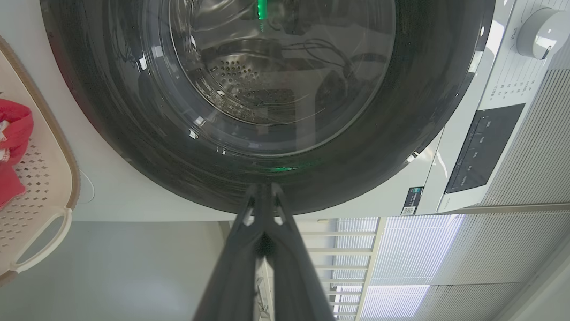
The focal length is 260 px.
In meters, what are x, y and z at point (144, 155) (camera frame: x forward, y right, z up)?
(0.379, -0.213, 0.008)

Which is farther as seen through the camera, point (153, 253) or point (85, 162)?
point (153, 253)

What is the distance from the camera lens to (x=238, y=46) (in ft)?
1.246

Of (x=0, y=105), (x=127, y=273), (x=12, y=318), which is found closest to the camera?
(x=0, y=105)

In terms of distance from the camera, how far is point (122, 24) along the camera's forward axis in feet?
0.981

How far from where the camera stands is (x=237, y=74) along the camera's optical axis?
39.8 centimetres

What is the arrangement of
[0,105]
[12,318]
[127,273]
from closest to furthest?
[0,105]
[12,318]
[127,273]

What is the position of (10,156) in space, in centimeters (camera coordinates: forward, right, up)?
(29.8, -35.4, 0.6)

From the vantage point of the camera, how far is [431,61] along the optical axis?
0.326 meters

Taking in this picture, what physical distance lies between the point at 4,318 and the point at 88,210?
0.230 meters

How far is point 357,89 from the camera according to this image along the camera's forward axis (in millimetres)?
385

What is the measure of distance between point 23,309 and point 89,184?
0.917 feet

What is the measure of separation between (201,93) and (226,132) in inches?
2.90

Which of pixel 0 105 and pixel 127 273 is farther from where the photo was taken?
pixel 127 273

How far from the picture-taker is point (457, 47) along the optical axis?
0.305m

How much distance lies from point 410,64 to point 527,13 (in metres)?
0.172

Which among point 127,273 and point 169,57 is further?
point 127,273

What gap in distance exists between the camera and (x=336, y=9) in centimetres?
34.3

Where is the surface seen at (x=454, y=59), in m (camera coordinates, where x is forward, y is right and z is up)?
(0.312, 0.195, 0.116)

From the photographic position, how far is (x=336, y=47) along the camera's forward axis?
1.229ft

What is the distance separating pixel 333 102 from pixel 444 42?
0.500 ft

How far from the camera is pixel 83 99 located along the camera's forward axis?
1.083 ft

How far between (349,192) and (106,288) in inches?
28.50
